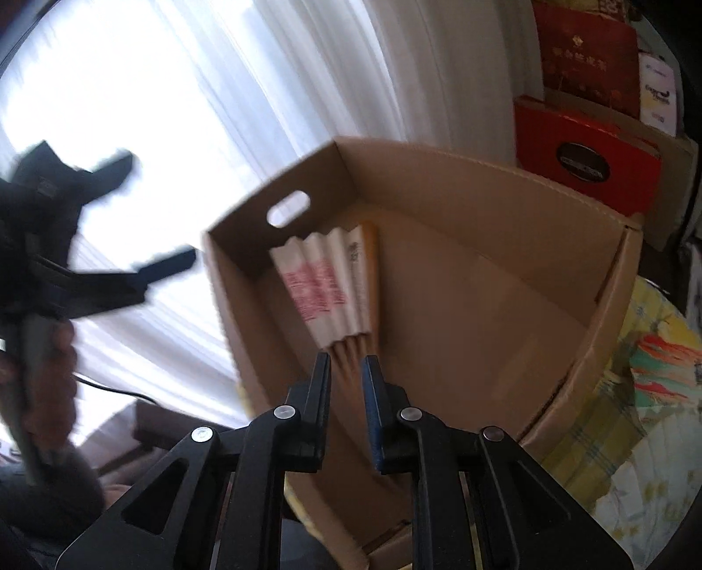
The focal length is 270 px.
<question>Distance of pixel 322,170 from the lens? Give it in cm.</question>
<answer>37.2</answer>
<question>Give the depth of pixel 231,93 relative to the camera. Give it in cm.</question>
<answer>25.8</answer>
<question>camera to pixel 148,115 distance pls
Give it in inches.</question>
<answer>8.9</answer>
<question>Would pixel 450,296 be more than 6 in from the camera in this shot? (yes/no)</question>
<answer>Yes.</answer>
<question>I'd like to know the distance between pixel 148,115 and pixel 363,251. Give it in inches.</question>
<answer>13.6</answer>
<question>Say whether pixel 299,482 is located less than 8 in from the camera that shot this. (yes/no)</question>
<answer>Yes.</answer>
